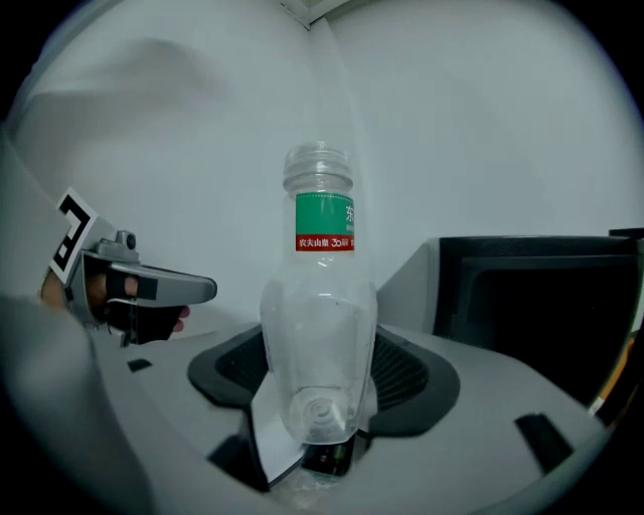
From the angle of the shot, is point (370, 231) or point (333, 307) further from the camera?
point (370, 231)

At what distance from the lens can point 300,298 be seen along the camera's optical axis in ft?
0.203

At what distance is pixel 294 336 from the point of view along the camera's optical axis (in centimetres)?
6.2

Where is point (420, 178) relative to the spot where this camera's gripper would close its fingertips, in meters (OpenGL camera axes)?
(0.316, 0.286, -0.294)

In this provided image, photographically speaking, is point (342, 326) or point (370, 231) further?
point (370, 231)

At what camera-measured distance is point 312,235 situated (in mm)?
70

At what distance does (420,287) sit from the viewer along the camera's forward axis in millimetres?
440

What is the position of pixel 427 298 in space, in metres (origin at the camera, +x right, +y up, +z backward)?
(0.344, -0.149, -0.426)

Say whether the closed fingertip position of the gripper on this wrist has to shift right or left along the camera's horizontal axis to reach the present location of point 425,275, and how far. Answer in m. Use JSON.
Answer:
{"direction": "right", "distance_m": 0.338}

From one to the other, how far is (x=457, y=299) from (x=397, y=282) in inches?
15.28

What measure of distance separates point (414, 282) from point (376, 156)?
44.9 centimetres

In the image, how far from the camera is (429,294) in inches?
16.56

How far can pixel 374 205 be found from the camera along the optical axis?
48.9 centimetres

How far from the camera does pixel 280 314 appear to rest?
63 mm

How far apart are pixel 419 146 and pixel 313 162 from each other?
534 millimetres

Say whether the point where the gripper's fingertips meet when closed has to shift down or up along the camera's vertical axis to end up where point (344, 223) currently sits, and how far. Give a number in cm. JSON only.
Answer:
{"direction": "up", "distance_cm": 6.7}

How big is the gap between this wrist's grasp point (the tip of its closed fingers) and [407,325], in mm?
524

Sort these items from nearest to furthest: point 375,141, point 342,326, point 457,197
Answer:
point 342,326
point 457,197
point 375,141

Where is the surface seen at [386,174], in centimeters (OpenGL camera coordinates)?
(22.1, 26.4, -45.7)

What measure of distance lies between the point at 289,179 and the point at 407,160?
0.520 meters

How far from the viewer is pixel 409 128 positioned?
38.2 cm

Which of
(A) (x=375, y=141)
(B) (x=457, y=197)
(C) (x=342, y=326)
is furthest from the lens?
(A) (x=375, y=141)

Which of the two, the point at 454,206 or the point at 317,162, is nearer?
the point at 317,162

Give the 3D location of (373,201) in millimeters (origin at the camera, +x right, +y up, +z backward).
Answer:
(177, 173, -486)

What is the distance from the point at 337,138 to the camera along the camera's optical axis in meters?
0.496

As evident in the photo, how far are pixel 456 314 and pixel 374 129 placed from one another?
60.8 centimetres

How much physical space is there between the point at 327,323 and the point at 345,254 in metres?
0.032
